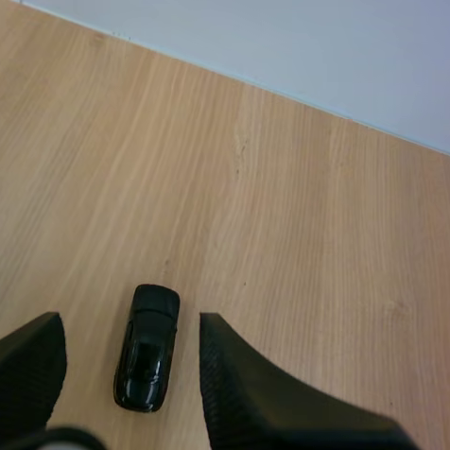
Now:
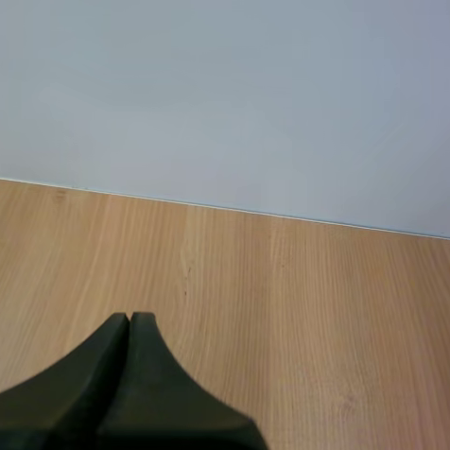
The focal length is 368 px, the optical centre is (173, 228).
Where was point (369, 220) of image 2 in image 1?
[434, 137]
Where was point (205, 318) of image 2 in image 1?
[258, 200]
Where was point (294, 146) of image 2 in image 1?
[408, 13]
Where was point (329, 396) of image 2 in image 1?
[380, 299]
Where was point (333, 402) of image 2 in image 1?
[383, 305]
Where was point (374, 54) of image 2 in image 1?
out of view
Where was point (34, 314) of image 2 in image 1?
[62, 159]
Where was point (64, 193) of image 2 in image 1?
[103, 38]
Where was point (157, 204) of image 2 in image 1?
[210, 74]
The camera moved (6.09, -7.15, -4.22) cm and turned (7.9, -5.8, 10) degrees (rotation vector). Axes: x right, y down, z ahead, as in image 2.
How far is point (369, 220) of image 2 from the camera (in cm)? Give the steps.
In image 1: (434, 137)
Lens distortion: small
Corrected for the turn = (434, 137) rotated by (-7.9, 5.8, -10) degrees = (467, 136)
Parallax in x = 467 - 369 = 98 px
Pixels from centre = 467 - 173 = 294 px
Depth = (focal length * move right - pixels from centre * move ahead) / parallax = (368 * 6.09 - 294 * (-4.22)) / 98 = (2241.12 - (-1240.68)) / 98 = 3481.8 / 98 = 35.5 cm
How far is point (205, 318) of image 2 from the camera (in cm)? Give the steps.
In image 1: (258, 200)
Lens distortion: small
Corrected for the turn = (258, 200) rotated by (-7.9, 5.8, -10) degrees = (296, 233)
Parallax in x = 296 - 205 = 91 px
Pixels from centre = 296 - 173 = 123 px
Depth = (focal length * move right - pixels from centre * move ahead) / parallax = (368 * 6.09 - 123 * (-4.22)) / 91 = (2241.12 - (-519.06)) / 91 = 2760.18 / 91 = 30.3 cm
